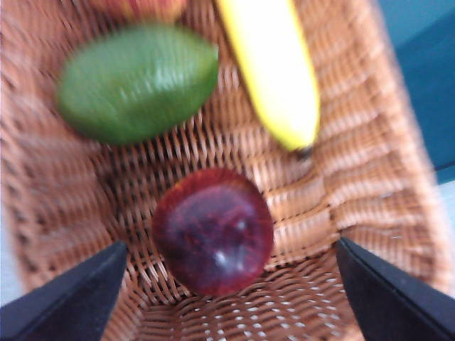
As the camera sees it, on which side, left or right, is the green fruit near (x=136, y=81) free to be touched without a sideways swipe also catching the banana? Answer: left
After turning this image a quarter turn counterclockwise, is the green fruit near (x=136, y=81) below or above the banana? Answer: below
